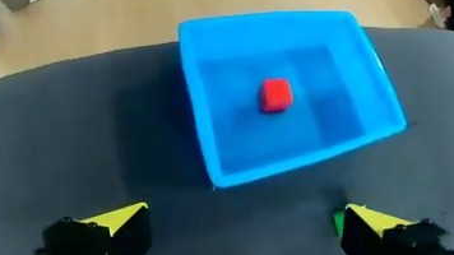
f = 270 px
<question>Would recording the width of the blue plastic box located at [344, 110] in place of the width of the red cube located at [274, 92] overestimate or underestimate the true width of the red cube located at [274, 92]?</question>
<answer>Overestimate.</answer>
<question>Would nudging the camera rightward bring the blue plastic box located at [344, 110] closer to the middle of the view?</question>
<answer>Yes.</answer>
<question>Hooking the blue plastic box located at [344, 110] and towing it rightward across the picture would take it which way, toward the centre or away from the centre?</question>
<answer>Away from the centre.</answer>
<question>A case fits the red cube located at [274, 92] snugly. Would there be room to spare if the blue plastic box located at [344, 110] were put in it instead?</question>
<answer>No.</answer>
